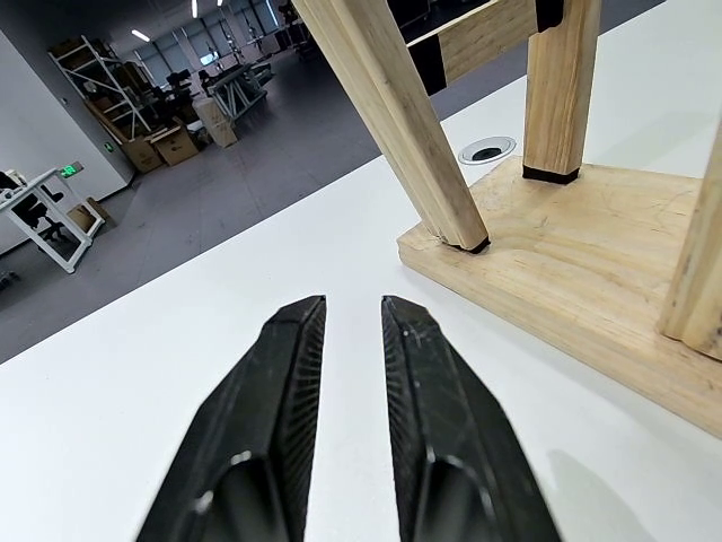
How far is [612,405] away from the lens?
164 mm

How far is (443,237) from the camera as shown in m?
0.242

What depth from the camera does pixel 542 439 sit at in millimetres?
164

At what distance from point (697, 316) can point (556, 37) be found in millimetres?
181

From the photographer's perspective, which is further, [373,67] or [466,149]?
[466,149]

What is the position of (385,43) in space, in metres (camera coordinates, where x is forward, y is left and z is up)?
(0.154, -0.011, 0.110)

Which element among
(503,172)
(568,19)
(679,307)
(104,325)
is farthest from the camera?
(104,325)

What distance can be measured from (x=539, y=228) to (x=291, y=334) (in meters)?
0.214

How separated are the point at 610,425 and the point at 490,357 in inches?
2.56

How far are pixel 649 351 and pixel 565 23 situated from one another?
192 millimetres

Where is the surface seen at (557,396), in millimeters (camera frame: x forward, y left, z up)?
(176, -101, -55)

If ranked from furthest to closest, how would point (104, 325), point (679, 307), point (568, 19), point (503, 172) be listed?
point (104, 325) > point (503, 172) > point (568, 19) > point (679, 307)

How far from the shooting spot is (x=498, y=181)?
0.287 meters

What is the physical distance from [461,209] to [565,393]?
0.116 metres

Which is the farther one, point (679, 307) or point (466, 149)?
point (466, 149)

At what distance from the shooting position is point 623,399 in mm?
164

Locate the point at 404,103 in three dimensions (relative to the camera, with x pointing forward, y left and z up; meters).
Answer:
(0.169, -0.022, 0.091)

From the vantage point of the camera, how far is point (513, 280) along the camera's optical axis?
8.05 inches

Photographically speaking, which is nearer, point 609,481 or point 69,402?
point 609,481

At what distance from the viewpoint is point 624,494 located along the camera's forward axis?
0.140m

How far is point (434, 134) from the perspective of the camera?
0.598 ft

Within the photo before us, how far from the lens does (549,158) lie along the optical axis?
252mm

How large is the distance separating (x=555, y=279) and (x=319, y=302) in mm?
159
